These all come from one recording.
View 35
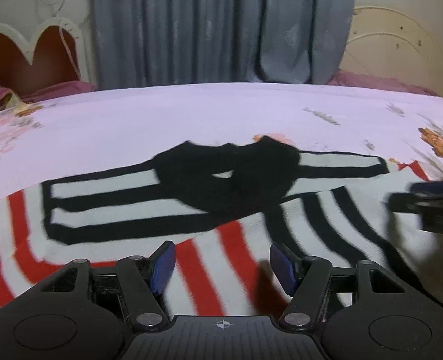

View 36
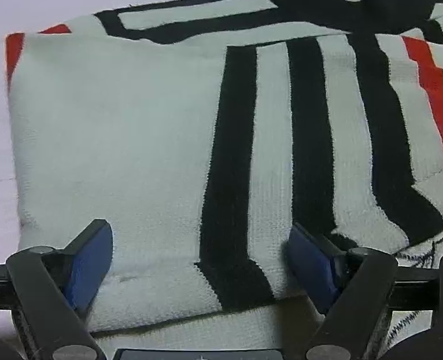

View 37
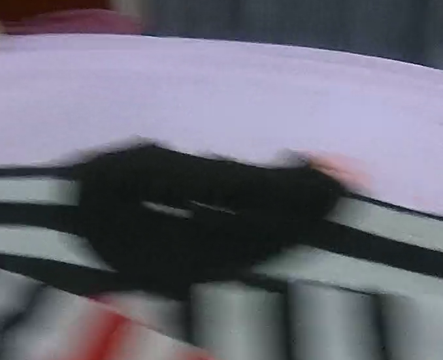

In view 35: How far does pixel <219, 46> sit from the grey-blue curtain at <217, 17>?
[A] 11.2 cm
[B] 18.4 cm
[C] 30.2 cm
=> [B] 18.4 cm
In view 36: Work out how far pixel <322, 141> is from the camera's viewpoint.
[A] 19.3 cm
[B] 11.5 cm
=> [A] 19.3 cm
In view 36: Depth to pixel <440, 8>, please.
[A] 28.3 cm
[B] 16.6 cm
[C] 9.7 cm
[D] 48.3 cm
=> [A] 28.3 cm
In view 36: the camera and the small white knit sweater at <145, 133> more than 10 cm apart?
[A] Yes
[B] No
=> [A] Yes
